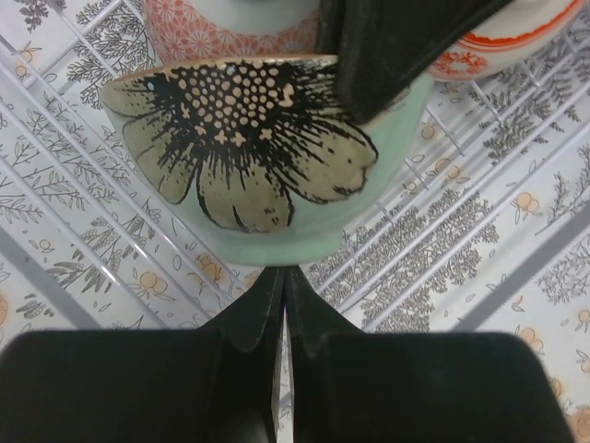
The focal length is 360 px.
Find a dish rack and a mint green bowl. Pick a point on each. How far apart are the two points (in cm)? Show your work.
Dish rack: at (472, 244), depth ≈ 23.8 cm
Mint green bowl: at (246, 143), depth ≈ 9.4 cm
Difference across the image ≈ 13.7 cm
Depth difference = 23.8 - 9.4 = 14.4 cm
Straight-line distance = √(difference across the image² + depth difference²) = √(13.7² + 14.4²) = 19.9 cm
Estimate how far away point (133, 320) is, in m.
0.23
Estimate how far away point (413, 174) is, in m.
0.23
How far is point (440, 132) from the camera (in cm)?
23.0
